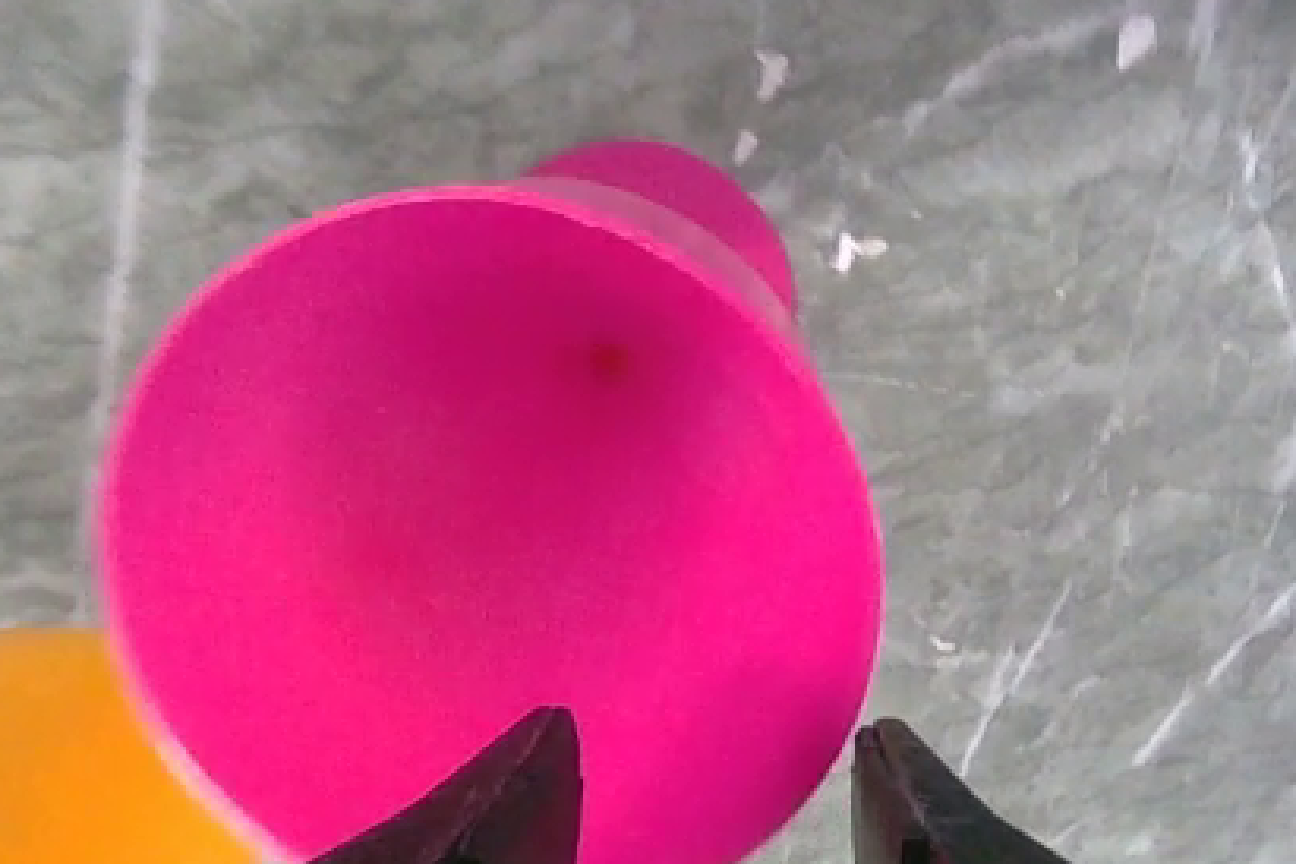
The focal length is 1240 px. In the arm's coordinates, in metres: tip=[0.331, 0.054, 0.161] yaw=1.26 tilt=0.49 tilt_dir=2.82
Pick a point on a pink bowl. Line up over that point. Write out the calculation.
Pink bowl: pixel (477, 455)
Spot straight below the gripper: (739, 703)
Offset right in the image: about -0.035 m
Offset up in the image: about 0.025 m
Image right, in the arm's axes = (cos(yaw), sin(yaw)) = (cos(1.26), sin(1.26)) = (0.306, 0.952)
Image up, in the arm's axes = (-sin(yaw), cos(yaw)) = (-0.952, 0.306)
Move = offset right * image right + offset up * image up = -0.035 * (0.306, 0.952) + 0.025 * (-0.952, 0.306) = (-0.035, -0.026) m
New position = tip + move = (0.331, 0.054) + (-0.035, -0.026) = (0.296, 0.028) m
Length of the move = sqrt((-0.035)^2 + (-0.026)^2) = 0.044 m
Already lined up (within 0.02 m)? 0.044 >= 0.02, so no
